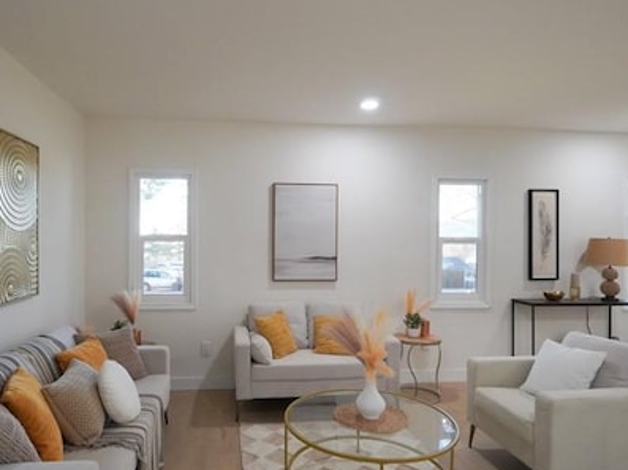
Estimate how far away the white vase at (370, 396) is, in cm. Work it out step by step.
Opposite edges: (370, 379), (370, 420)
Physical size ≈ 21.9 cm
Apparent size = 420 - 379 = 41 px
Focal length ≈ 420 px
Depth = focal length · physical size / apparent size = 420 · 21.9 / 41 = 224.3 cm
